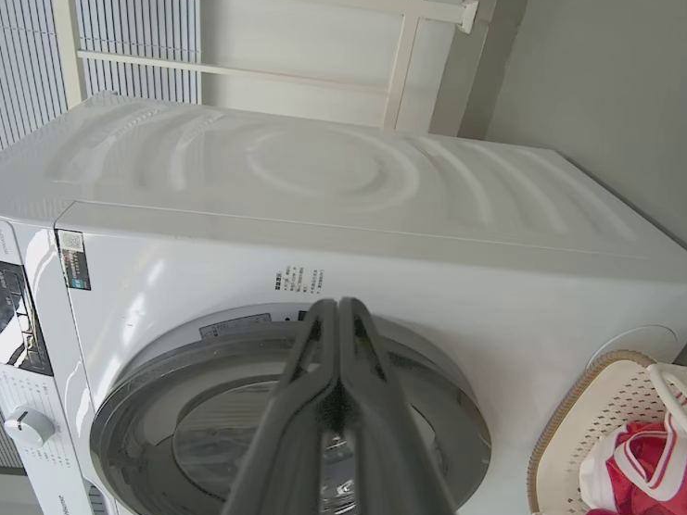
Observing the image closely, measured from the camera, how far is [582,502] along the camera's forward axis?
58.1 centimetres

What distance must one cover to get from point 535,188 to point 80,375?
2.124 ft

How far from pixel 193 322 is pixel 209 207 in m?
0.12

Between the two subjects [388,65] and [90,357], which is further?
[388,65]

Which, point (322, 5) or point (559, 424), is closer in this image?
point (559, 424)

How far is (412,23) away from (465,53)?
0.16 meters

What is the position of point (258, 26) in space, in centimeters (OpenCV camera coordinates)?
(-23.1, -61.9, 124.1)

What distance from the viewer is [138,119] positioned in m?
0.69

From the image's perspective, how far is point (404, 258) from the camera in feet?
1.47

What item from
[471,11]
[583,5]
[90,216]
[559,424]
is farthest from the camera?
[471,11]

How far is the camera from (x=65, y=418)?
0.54 metres

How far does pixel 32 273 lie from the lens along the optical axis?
43.2 cm

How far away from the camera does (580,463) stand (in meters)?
0.58

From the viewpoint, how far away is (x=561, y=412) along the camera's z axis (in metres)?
0.56

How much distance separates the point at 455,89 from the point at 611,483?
40.49 inches

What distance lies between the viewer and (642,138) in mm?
665

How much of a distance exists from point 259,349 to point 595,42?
766 mm

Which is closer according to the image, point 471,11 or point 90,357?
point 90,357

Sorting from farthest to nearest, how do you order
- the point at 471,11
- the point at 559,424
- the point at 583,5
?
the point at 471,11, the point at 583,5, the point at 559,424

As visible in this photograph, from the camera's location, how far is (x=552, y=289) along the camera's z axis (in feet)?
1.56

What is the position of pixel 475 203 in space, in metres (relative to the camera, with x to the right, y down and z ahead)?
(0.166, -0.068, 0.594)

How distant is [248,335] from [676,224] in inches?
21.57

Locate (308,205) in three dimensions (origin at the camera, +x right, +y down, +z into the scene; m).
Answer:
(-0.041, -0.059, 0.523)
